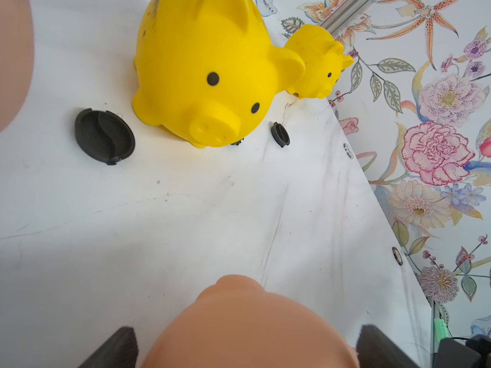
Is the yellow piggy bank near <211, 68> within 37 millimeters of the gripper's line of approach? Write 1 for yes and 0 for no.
0
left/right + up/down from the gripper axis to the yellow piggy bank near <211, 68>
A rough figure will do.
Aligning the claw with the yellow piggy bank near <211, 68> in the gripper's own frame takes 1 inch to the left and 3 inches up.
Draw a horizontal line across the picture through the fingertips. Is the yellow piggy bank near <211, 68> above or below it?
The yellow piggy bank near <211, 68> appears above the fingertips in the picture.
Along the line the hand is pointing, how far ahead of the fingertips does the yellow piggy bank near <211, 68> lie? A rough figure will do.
The forward offset of the yellow piggy bank near <211, 68> from the gripper's fingertips along the approach axis is 4 inches.
